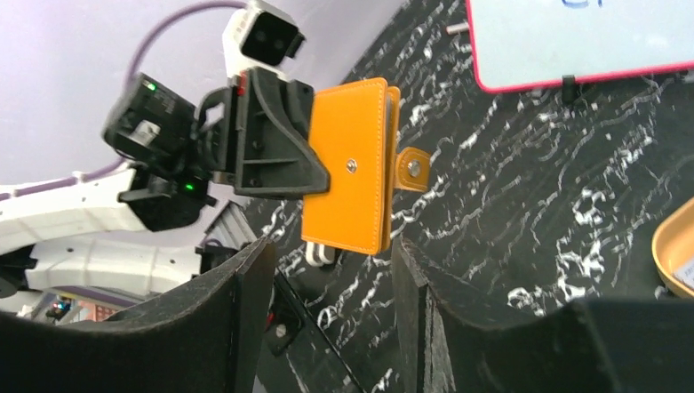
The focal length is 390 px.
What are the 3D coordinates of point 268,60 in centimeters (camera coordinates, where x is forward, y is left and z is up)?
(33.6, 6.8, 11.8)

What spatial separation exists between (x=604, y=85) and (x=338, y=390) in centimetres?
50.3

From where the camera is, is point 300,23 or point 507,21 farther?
point 300,23

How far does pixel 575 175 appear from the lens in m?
0.431

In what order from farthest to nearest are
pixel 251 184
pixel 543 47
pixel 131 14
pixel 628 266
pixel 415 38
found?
pixel 415 38, pixel 131 14, pixel 543 47, pixel 628 266, pixel 251 184

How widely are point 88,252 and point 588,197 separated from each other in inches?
23.62

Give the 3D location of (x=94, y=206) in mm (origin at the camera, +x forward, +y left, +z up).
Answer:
(388, 254, -10)

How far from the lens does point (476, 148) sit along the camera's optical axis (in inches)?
21.03

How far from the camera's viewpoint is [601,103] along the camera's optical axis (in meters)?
0.451

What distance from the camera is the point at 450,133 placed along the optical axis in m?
0.576

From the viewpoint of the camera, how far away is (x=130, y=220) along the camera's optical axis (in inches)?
15.69

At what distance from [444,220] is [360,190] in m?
0.307

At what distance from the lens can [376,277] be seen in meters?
0.536

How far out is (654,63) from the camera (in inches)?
15.91

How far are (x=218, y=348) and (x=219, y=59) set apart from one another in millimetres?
751

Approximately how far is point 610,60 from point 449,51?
284 millimetres

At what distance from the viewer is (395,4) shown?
85.4cm

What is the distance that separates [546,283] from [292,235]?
42.7cm

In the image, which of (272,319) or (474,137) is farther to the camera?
(272,319)

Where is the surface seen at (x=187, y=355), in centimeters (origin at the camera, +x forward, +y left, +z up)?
(6.6, 2.7, -2.7)

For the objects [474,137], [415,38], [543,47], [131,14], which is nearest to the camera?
[543,47]

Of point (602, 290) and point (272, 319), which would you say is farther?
point (272, 319)

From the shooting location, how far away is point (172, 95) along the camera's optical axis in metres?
0.332
